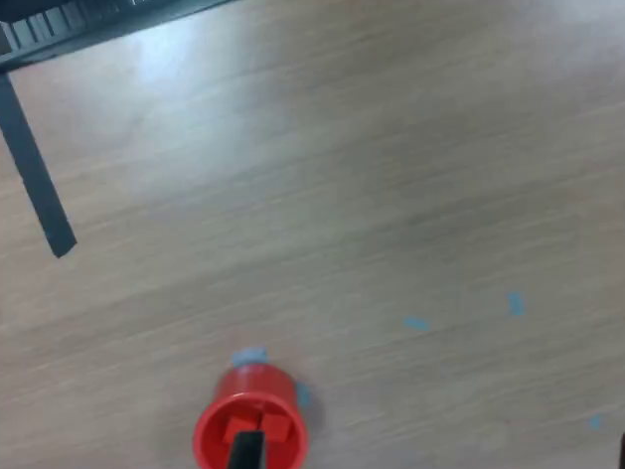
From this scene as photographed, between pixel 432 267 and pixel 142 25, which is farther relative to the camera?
pixel 432 267

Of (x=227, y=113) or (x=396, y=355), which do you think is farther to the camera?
(x=396, y=355)

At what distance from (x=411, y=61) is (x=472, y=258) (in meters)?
0.184

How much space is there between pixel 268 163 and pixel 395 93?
0.405 ft

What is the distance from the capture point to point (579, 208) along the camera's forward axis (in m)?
0.547

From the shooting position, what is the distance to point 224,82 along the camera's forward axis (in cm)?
50.9

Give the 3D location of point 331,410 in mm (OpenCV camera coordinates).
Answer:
(18, 170, 587)

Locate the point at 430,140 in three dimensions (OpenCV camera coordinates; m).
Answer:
(0.102, -0.081, 0.527)

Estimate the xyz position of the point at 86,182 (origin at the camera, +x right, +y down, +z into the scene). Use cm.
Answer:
(-19.3, -4.5, 52.4)

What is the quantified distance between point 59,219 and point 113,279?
0.229ft

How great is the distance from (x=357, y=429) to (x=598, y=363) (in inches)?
9.41

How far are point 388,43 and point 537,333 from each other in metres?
0.300

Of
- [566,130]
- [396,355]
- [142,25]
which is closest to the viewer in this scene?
[142,25]

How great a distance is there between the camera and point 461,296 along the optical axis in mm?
563

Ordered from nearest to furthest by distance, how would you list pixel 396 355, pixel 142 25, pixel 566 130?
pixel 142 25
pixel 566 130
pixel 396 355

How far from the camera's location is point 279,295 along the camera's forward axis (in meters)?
0.556

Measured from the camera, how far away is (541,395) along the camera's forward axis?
0.591 metres

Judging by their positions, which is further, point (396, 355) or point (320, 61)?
point (396, 355)

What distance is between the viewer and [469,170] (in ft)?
1.754

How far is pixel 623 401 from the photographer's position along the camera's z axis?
23.47 inches

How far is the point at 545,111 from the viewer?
525 mm

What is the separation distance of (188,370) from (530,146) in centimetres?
36.9

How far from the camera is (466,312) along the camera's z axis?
1.860 ft
